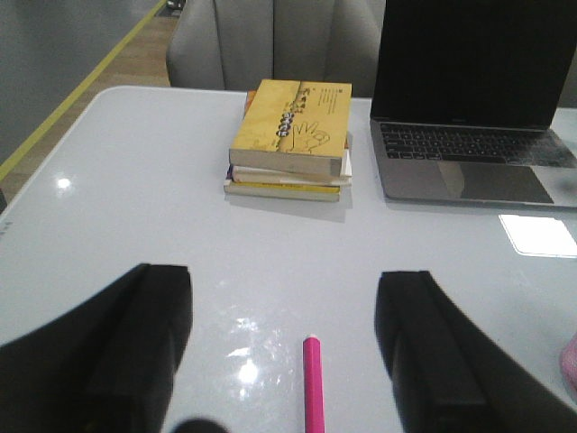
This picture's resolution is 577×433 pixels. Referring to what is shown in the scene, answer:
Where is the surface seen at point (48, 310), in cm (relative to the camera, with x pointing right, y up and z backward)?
(-23.5, -11.1, -43.4)

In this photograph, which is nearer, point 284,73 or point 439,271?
point 439,271

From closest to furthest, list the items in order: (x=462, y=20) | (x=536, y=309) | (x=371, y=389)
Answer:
1. (x=371, y=389)
2. (x=536, y=309)
3. (x=462, y=20)

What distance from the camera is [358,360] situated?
1.331ft

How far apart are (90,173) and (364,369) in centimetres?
44.2

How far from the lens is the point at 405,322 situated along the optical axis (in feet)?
0.293

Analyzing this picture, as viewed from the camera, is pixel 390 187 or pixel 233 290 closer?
pixel 233 290

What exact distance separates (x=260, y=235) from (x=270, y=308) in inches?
4.14

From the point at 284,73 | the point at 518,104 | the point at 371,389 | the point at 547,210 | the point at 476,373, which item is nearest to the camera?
the point at 476,373

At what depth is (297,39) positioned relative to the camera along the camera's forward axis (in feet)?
3.423

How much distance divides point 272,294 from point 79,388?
0.395 meters

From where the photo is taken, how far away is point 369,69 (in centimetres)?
97.3

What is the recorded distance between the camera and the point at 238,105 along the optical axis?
78.1 centimetres

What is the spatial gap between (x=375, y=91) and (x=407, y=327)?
675 mm

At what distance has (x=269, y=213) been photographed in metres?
0.561

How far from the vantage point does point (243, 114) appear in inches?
29.71

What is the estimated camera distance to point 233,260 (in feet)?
1.625

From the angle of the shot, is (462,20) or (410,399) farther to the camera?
(462,20)

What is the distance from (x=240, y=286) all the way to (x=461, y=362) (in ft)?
1.322

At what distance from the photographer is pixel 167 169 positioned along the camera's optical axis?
626 mm

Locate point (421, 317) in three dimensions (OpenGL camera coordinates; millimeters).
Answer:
(27, -25, -91)

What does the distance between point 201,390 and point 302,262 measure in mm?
173

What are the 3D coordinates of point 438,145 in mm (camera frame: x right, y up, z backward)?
(231, 79, -685)
